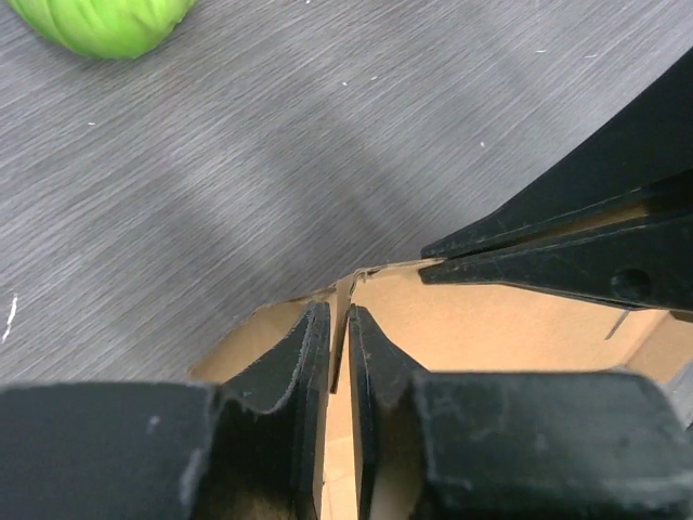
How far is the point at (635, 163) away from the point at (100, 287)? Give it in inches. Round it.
10 inches

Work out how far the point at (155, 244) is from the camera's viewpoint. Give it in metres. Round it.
0.24 metres

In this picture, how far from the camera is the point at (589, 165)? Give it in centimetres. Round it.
10 centimetres

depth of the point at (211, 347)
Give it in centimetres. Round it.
25 centimetres

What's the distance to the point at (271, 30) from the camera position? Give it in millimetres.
266 millimetres

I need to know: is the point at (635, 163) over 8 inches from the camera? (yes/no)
no

